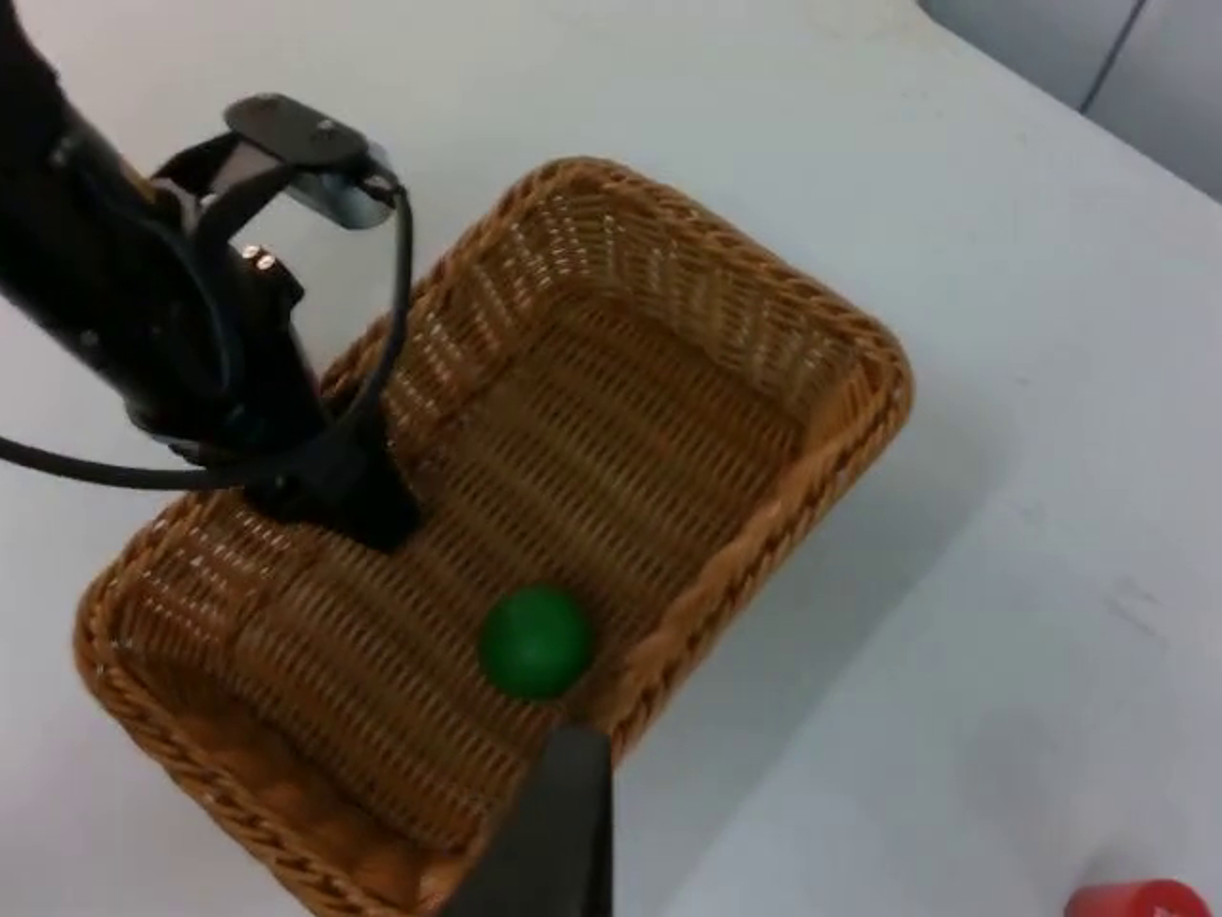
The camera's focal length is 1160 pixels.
[request] Checking: how far is the basket near (634, 405) from the green ball near (537, 639)? [inches] Round it.
[reply] 5 inches
[request] Give me the depth of the basket near (634, 405).
(1) 40 inches (2) 149 inches (3) 77 inches (4) 21 inches
[reply] 4
[request] To pick up the green ball near (537, 639), how wide is it across? [inches] Round it.
[reply] 2 inches
